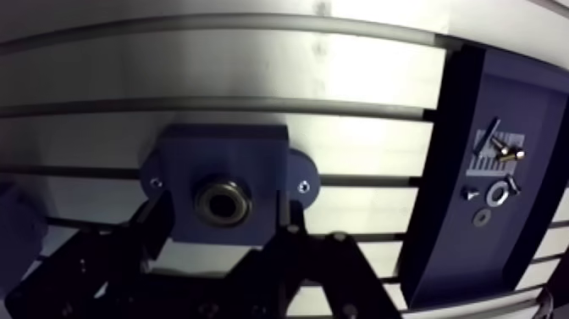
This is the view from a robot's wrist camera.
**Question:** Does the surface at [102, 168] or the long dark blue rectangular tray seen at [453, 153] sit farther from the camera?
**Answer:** The surface at [102, 168].

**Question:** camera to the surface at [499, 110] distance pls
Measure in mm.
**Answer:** About 187 millimeters from the camera.

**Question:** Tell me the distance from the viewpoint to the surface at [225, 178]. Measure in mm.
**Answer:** Approximately 177 millimeters.

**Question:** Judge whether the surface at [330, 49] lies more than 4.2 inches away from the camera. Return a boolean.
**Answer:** True

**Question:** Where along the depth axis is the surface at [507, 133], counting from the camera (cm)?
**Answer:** Maybe 19.5 centimeters.

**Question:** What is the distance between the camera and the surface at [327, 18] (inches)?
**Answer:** The surface at [327, 18] sits about 6.7 inches away.

